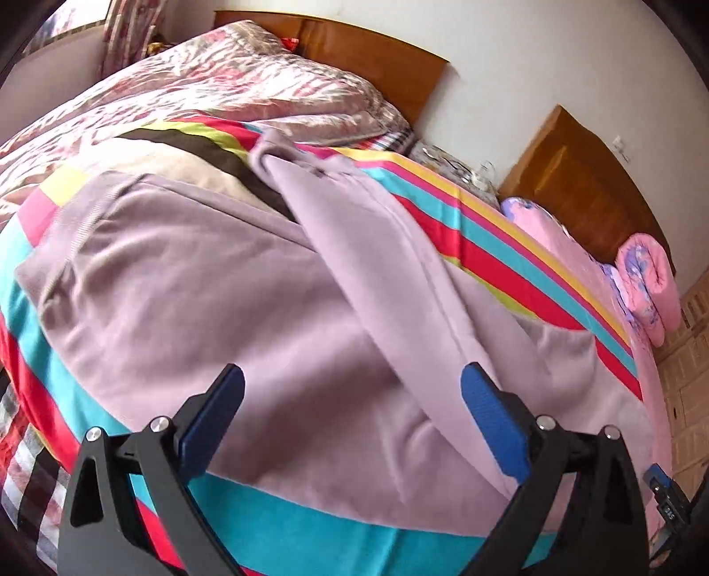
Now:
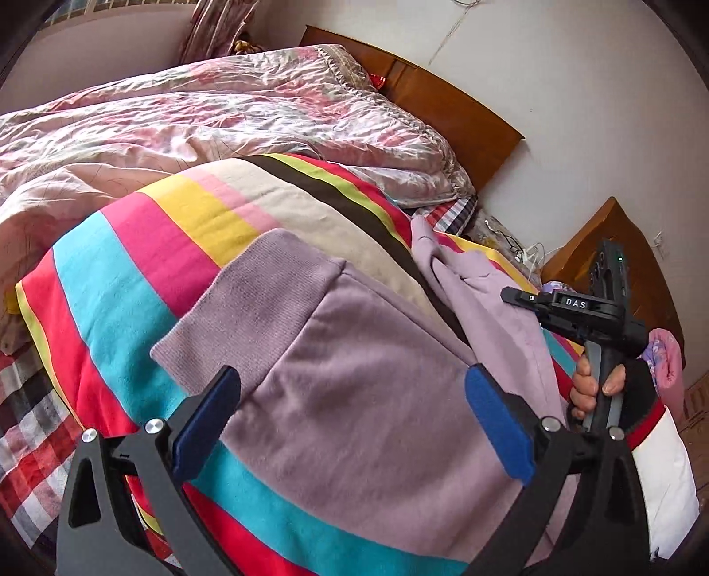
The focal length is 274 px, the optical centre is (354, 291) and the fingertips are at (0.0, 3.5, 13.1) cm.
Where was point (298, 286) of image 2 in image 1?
[100, 201]
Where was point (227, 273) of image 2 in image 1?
[62, 210]
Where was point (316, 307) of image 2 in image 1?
[107, 211]
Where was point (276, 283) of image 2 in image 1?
[87, 205]
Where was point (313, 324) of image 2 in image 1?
[102, 223]
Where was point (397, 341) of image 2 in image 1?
[180, 220]
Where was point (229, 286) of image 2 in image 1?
[60, 217]
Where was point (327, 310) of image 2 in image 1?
[113, 210]
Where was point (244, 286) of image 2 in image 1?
[68, 214]
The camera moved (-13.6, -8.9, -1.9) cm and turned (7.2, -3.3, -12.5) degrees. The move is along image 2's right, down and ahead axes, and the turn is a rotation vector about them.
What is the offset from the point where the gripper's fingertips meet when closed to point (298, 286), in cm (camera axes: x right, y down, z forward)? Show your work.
In image 1: (100, 201)
Lens distortion: too large to triangulate
Depth ≈ 17.3 cm
Right of the camera = (x − centre x) × depth ÷ focal length = (298 − 354) × 17.3 ÷ 274 = -3.5 cm
Down from the camera = (y − centre y) × depth ÷ focal length = (286 − 291) × 17.3 ÷ 274 = -0.3 cm
From the fingertips = (right, down, depth) − fingertips = (-3.5, -0.3, 17.3) − (0.0, 3.5, 13.1) = (-3.5, -3.8, 4.2) cm
Between the fingers? no
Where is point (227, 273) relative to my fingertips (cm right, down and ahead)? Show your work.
In image 1: (62, 210)
Lens distortion: too large to triangulate
Depth ≈ 15.7 cm
Right of the camera ≈ -7.9 cm
Down from the camera ≈ -1.1 cm
From the fingertips = (right, down, depth) − fingertips = (-7.9, -1.1, 15.7) − (0.0, 3.5, 13.1) = (-7.9, -4.6, 2.6) cm
Between the fingers? no
